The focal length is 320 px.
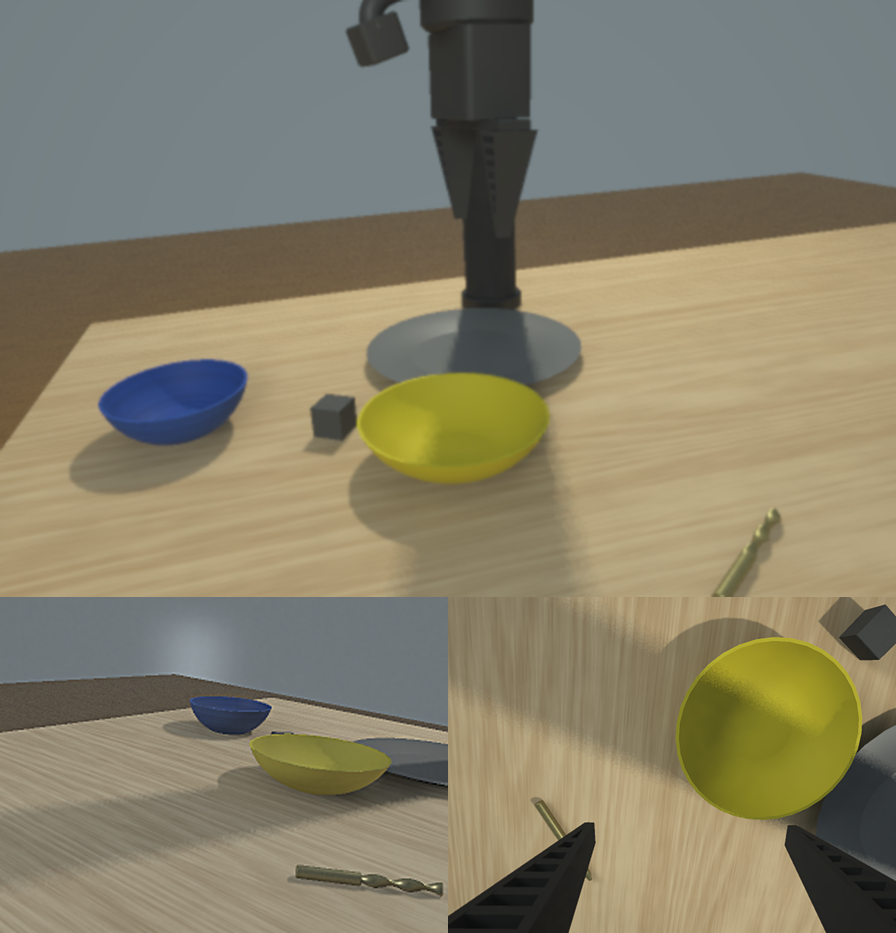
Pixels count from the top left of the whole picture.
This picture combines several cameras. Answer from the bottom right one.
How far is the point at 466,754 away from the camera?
34.6 centimetres

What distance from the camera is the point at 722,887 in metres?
0.395

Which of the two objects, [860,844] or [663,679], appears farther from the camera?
[860,844]

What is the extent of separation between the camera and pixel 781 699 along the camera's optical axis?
32.3cm

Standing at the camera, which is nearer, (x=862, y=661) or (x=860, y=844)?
(x=862, y=661)

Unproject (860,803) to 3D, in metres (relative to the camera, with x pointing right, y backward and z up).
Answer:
(0.206, -0.354, -0.042)

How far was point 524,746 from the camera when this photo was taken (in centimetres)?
34.3

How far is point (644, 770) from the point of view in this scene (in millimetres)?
351

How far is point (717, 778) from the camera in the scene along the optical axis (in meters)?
0.334

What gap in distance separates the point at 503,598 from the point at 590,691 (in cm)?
11.2

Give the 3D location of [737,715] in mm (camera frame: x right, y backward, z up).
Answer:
(66, -328, 50)

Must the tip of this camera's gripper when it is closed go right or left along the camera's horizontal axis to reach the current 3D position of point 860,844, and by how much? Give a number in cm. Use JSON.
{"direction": "right", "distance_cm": 20.9}

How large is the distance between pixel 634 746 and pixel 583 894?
20.0 centimetres

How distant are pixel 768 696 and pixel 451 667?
314 mm

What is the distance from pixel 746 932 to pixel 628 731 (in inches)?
11.72

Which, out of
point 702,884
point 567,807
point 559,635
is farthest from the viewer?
point 702,884

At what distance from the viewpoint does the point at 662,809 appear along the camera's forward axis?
0.364 metres

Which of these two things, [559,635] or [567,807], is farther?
[567,807]

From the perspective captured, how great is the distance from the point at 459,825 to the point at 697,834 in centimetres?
27.3

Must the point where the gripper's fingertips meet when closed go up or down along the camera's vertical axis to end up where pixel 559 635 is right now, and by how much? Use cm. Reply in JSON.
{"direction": "up", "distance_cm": 14.9}

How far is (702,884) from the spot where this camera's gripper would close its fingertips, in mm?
301

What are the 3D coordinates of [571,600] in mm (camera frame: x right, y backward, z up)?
(-93, -301, 152)

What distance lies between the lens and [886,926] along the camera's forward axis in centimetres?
6.6

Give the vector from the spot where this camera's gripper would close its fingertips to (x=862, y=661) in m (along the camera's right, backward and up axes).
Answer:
(0.179, -0.196, 0.127)

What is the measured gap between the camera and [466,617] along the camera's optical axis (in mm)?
305

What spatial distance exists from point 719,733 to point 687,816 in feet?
0.332

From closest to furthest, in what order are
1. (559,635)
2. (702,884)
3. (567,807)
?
(559,635), (567,807), (702,884)
